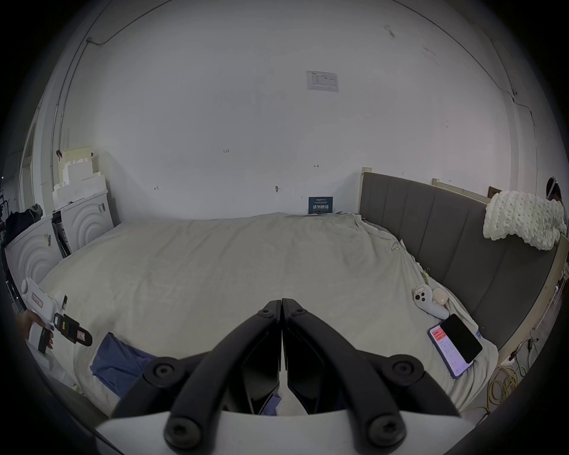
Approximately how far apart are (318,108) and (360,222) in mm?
814

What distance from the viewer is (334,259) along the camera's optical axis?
602 millimetres

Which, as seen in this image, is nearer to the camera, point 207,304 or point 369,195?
point 207,304

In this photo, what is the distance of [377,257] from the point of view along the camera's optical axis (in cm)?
58.3

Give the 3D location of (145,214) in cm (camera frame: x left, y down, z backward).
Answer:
(124.0, -11.6, -116.5)

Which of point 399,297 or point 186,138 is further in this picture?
point 186,138

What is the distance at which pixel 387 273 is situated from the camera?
487 millimetres

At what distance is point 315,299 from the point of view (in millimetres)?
434

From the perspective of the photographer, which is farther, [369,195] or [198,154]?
[198,154]

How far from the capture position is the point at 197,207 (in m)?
1.170

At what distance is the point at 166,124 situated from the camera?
91.0 centimetres

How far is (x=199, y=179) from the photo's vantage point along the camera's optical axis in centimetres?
109.3

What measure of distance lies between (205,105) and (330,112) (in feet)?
2.872

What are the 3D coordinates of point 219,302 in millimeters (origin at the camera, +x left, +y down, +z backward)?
(184, 211, -422)

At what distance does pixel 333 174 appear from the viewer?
1.124 meters

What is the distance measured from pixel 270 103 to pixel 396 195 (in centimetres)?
95.6

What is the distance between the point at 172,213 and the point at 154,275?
85.2cm

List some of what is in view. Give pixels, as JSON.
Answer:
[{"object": "white knitted blanket", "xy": [520, 219]}]
